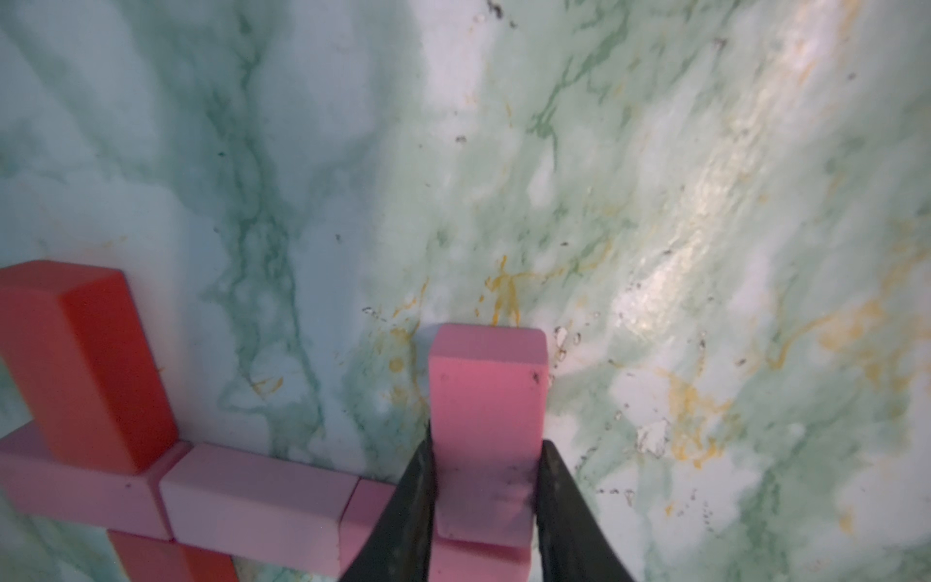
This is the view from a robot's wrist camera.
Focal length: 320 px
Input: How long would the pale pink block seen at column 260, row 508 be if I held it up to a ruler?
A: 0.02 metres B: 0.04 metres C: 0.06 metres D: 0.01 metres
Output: C
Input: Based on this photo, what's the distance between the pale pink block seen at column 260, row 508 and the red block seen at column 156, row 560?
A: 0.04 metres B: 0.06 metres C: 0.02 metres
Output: B
